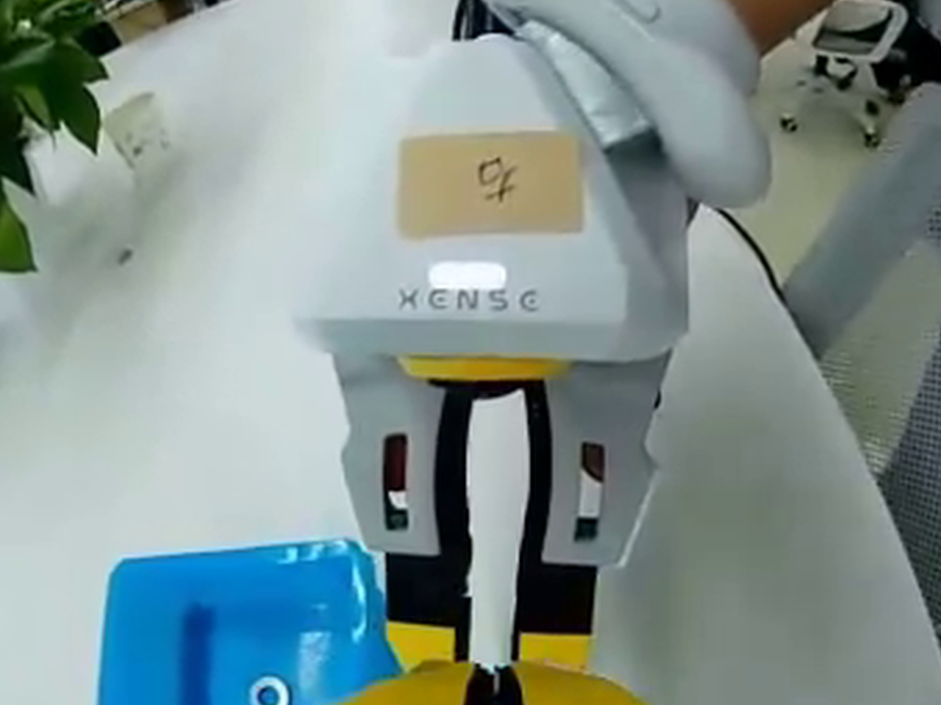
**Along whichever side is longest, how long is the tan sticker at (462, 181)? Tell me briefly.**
2.5 centimetres end to end.

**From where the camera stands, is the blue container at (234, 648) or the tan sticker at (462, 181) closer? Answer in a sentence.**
The closer one is the tan sticker.

